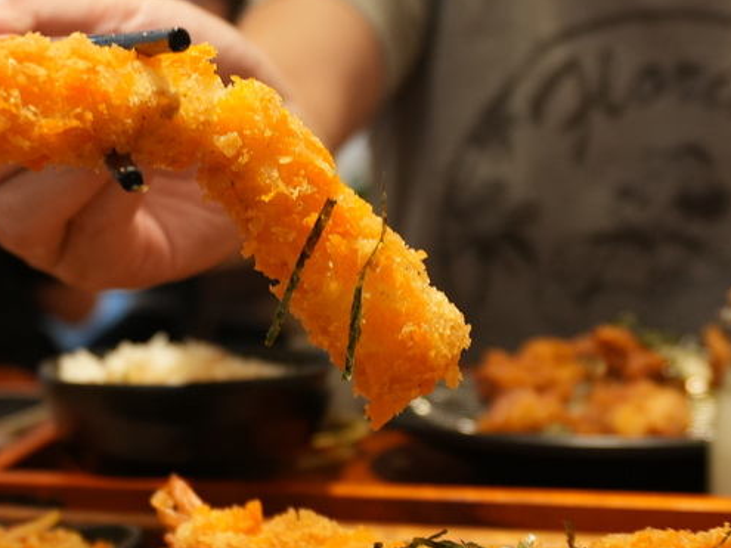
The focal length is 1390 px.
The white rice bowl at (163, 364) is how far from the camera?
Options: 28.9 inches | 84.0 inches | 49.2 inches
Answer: 28.9 inches
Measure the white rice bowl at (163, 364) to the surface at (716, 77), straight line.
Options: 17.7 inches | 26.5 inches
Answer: 17.7 inches
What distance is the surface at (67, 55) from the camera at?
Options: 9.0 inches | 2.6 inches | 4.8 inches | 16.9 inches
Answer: 16.9 inches
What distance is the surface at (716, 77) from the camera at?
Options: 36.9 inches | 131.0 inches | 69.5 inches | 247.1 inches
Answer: 36.9 inches
